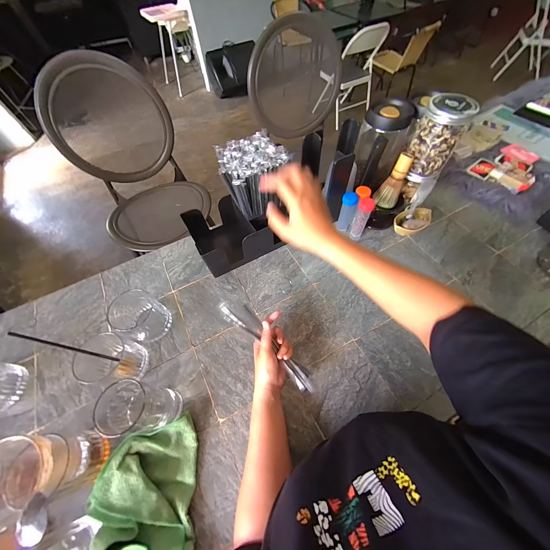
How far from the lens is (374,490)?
0.711ft

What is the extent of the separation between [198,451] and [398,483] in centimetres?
32.2

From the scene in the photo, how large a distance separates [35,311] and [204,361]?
443mm

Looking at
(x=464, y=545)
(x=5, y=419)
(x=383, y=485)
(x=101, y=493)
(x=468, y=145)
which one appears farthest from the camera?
(x=468, y=145)

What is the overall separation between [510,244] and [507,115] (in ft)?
2.19

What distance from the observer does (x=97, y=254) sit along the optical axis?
2027 millimetres

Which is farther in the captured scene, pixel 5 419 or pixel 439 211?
pixel 439 211

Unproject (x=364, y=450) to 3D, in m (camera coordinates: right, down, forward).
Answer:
(0.096, 0.189, 0.250)

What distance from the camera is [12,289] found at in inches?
72.07

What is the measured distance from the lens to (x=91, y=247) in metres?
2.00

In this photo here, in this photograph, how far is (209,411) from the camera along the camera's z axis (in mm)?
425

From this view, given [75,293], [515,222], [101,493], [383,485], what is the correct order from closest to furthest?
[383,485], [101,493], [75,293], [515,222]

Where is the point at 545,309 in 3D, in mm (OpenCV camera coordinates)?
(590, 75, 505)

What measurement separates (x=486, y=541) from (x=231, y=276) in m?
0.51

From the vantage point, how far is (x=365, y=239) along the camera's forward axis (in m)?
0.62

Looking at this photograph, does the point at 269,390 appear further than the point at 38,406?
No

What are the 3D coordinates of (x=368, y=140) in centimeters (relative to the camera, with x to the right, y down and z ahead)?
(22.6, -32.7, 56.2)

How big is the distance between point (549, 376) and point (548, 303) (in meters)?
0.51

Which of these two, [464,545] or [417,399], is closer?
[464,545]

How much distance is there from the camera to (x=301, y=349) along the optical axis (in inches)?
18.55

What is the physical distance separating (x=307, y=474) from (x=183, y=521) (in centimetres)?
23.9

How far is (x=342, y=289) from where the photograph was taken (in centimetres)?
54.0

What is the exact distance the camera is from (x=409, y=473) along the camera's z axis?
0.21m
